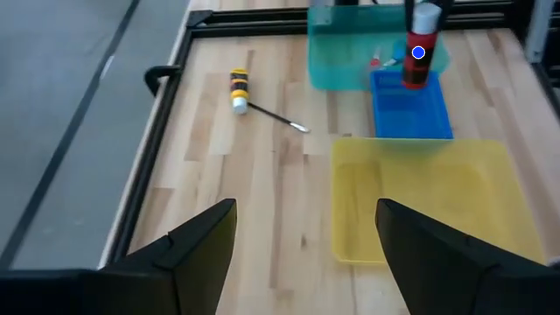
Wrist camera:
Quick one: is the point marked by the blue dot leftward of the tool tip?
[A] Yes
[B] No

B

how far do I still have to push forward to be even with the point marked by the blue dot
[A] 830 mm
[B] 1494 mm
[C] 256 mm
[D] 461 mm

C

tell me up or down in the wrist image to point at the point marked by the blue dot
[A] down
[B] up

B

